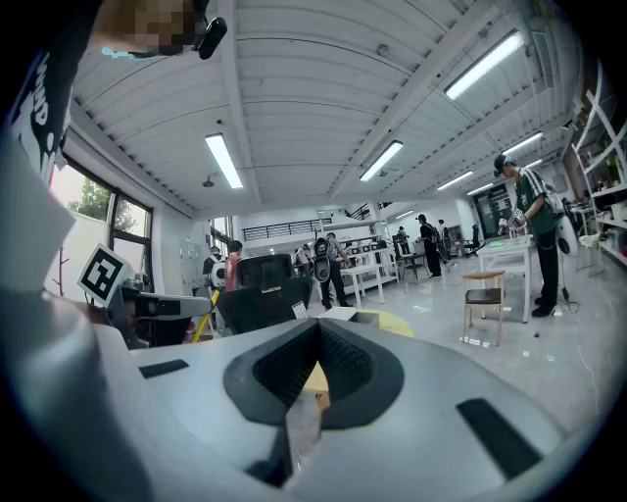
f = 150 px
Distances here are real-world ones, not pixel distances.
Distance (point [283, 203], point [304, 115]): 2.5 metres
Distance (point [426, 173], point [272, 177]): 4.2 metres
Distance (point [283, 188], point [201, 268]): 2.8 metres
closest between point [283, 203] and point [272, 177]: point [272, 177]
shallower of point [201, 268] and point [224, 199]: point [201, 268]
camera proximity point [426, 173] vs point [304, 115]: point [304, 115]
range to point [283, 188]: 3.5 metres
